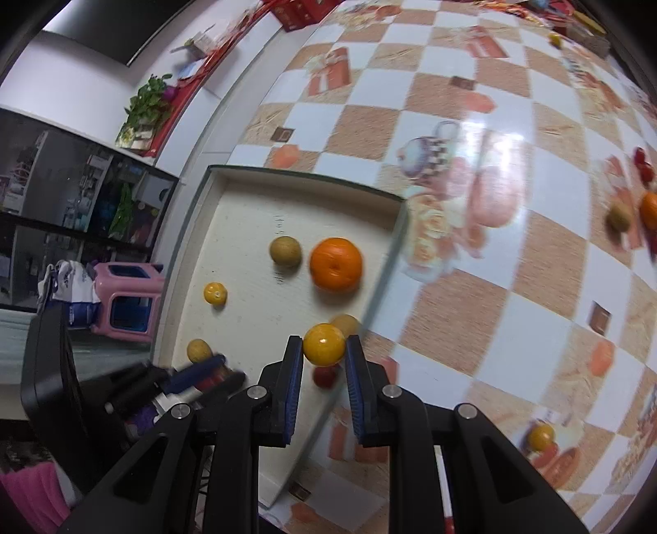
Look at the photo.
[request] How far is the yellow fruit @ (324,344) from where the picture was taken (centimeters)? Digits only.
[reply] 11.9
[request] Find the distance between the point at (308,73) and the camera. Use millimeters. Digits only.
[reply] 245
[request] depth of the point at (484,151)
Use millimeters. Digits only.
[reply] 158
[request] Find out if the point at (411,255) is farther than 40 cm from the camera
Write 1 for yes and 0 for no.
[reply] 0
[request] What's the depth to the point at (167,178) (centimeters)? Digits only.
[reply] 117.4
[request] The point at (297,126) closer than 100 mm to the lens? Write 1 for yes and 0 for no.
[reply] 0
